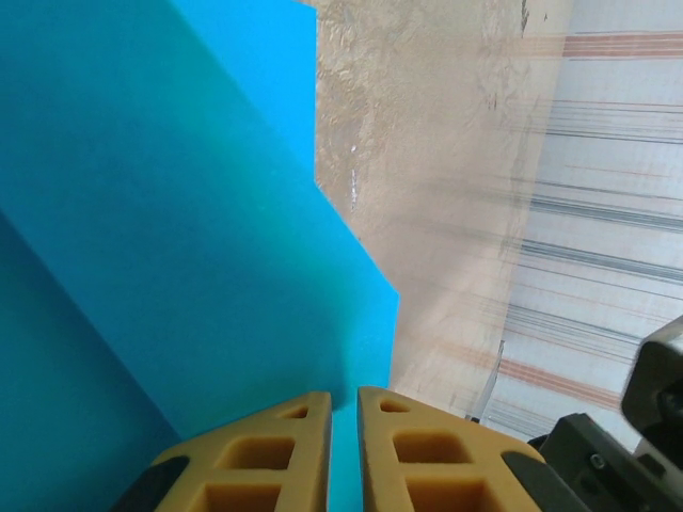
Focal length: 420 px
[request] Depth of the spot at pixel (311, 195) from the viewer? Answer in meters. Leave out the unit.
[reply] 0.083
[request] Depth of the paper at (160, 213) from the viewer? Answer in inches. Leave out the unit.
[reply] 2.3
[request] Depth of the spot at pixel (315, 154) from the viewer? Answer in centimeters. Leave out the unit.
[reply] 10.2
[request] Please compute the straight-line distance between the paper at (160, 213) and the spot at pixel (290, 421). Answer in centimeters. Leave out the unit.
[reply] 4.3
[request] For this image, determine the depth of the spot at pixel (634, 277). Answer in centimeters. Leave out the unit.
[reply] 59.7
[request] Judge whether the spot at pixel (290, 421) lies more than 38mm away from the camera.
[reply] Yep
